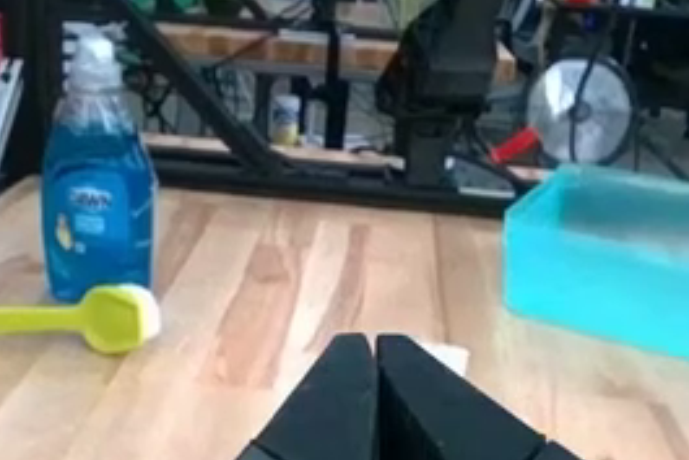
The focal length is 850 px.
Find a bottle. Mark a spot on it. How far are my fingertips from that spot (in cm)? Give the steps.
Where the fingertips would meet: pixel (392, 385), depth ~ 10.9 cm
Bottle: pixel (97, 165), depth ~ 50.5 cm
Ahead = object depth - fingertip depth = 50.5 - 10.9 = 39.6 cm
Right of the fingertips ~ -13.7 cm
Down from the fingertips ~ -6.4 cm
Straight-line distance = sqrt(ahead**2 + right**2 + down**2) = sqrt(39.6**2 + (-13.7)**2 + (-6.4)**2) = 42.4 cm
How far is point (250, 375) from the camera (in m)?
0.47
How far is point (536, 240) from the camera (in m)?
0.55
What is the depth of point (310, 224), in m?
0.72
